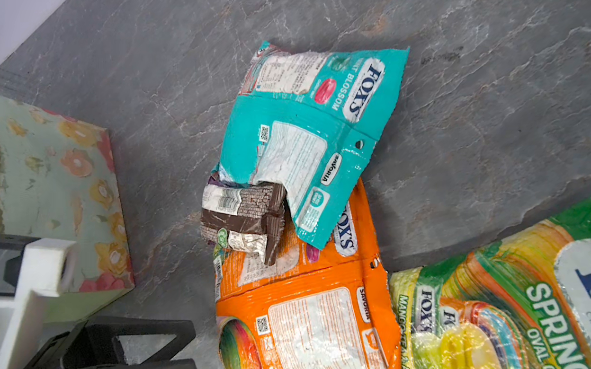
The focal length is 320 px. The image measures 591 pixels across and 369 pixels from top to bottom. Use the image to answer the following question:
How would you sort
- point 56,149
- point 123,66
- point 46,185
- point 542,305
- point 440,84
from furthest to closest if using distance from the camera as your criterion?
point 123,66
point 56,149
point 46,185
point 440,84
point 542,305

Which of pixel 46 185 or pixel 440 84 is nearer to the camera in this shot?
pixel 440 84

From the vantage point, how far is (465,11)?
8.95 inches

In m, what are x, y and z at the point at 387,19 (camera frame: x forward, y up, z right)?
(0.259, 0.122, 0.074)

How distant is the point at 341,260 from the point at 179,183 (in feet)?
0.714

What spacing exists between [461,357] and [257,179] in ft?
0.549

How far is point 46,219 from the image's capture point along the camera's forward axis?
327 millimetres

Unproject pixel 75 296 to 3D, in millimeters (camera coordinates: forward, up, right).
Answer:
(331, -108, -224)

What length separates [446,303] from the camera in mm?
174

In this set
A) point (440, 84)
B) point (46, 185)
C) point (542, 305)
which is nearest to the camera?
point (542, 305)

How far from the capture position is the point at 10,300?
0.191 metres

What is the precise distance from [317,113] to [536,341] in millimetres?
170

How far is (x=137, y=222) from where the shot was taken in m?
0.389

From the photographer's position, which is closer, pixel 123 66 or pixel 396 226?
pixel 396 226

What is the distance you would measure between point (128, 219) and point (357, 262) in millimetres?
306

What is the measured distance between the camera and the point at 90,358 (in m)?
0.239

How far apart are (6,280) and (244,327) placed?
0.145m

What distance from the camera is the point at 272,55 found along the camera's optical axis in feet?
0.858

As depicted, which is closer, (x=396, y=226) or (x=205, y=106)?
(x=396, y=226)

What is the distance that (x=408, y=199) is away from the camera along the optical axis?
22.6cm

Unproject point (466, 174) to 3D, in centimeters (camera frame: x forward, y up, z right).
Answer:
(20.8, 0.6, 11.5)

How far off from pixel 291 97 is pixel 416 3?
121mm

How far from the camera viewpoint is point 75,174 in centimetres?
37.4
